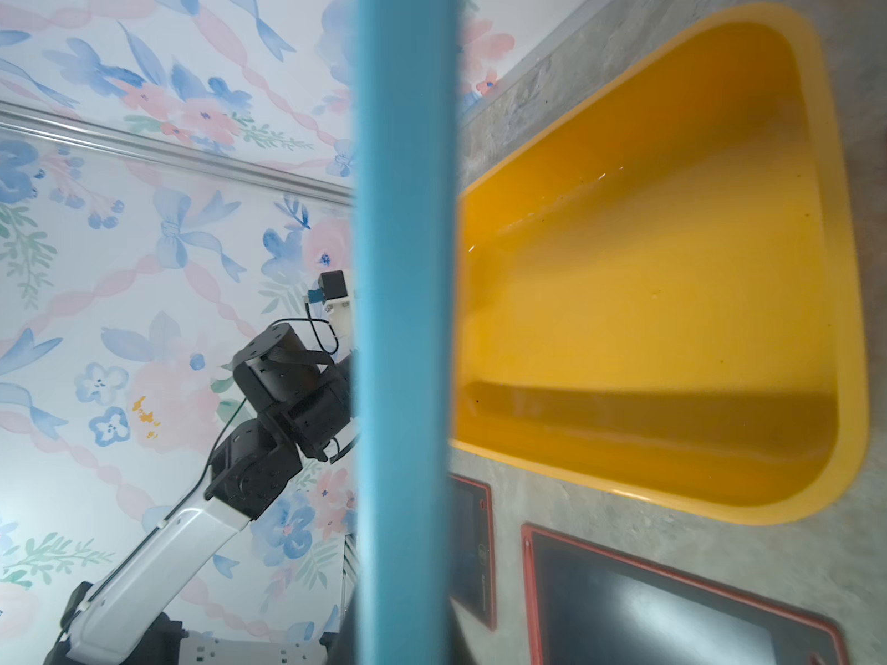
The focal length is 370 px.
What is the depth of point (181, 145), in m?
0.705
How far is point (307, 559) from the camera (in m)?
0.864
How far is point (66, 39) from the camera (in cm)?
49.4
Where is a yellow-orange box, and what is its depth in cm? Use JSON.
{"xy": [850, 344], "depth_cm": 14.9}
